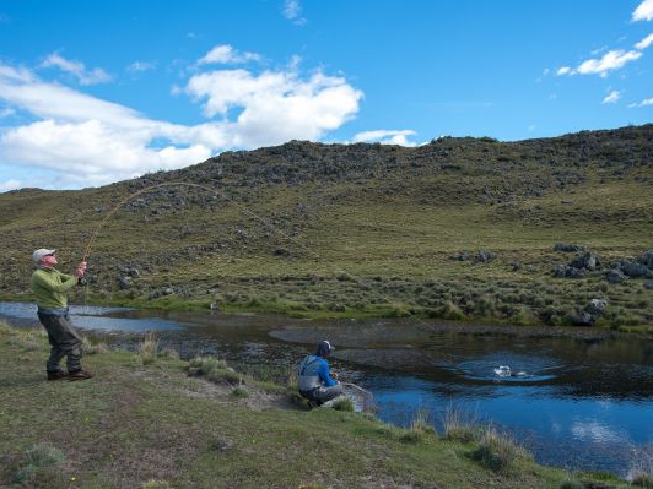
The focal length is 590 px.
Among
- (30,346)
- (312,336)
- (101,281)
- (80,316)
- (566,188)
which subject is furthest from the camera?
(566,188)

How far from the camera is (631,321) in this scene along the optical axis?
27.6 metres

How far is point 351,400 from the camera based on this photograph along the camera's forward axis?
43.7 feet

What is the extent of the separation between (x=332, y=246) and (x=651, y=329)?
115ft

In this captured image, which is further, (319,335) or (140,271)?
(140,271)

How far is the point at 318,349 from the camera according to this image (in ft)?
44.9

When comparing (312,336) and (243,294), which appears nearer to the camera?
(312,336)

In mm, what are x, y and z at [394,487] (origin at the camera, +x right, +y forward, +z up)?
(950, 8230, -3380)

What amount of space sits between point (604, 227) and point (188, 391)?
52.5 metres

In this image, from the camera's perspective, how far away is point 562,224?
2344 inches

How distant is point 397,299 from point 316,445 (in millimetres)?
27243

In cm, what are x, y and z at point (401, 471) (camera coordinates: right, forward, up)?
(113, 882, -338)

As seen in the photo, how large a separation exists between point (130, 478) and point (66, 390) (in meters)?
4.71

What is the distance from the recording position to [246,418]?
36.4ft

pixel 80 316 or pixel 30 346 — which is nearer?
pixel 30 346

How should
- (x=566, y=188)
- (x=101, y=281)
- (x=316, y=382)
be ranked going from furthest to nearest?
1. (x=566, y=188)
2. (x=101, y=281)
3. (x=316, y=382)

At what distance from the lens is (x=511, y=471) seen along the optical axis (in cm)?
930

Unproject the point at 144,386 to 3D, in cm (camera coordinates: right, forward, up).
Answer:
(-393, 1305, -308)

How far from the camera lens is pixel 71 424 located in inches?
391

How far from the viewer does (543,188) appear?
74785 millimetres

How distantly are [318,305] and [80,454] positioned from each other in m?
27.2

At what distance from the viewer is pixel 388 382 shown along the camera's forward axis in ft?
60.0

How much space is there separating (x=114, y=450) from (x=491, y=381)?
12.5 m
